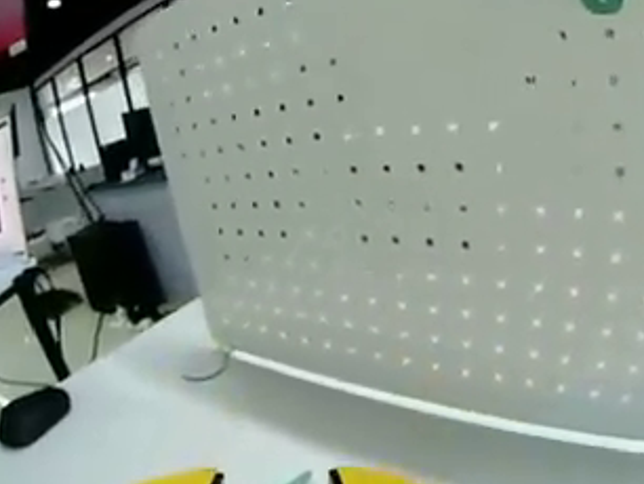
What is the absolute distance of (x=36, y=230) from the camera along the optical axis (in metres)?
4.105

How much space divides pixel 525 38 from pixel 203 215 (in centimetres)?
32.5

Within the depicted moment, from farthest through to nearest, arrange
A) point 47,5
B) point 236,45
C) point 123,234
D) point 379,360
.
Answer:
1. point 47,5
2. point 123,234
3. point 379,360
4. point 236,45

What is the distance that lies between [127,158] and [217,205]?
253.3 centimetres

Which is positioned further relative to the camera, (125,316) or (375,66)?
(125,316)

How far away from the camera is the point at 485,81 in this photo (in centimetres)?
23.7

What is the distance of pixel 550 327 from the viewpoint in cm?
26.7

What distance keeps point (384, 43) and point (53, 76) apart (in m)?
6.411

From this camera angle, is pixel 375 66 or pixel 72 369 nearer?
pixel 375 66

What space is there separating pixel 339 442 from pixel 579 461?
0.193 m

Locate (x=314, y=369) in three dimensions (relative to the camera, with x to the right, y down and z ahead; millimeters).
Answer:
(-6, 122, 414)

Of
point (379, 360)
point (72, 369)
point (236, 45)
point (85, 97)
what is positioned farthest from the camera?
point (85, 97)

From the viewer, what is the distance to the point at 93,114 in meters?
5.014

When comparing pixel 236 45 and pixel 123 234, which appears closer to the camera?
pixel 236 45

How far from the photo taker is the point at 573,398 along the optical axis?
0.271m

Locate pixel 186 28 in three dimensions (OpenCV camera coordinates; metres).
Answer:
(-0.113, -0.188, 0.343)

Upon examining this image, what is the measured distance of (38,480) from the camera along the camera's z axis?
0.305 metres

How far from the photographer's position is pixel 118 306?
244.8 cm

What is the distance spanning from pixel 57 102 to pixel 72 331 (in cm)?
412.7

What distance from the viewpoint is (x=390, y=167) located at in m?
0.295

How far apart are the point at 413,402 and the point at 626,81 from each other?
0.969 feet

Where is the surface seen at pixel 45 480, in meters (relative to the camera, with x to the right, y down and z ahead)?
(-0.249, 0.219, 0.306)

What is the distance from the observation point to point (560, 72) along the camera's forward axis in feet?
0.688
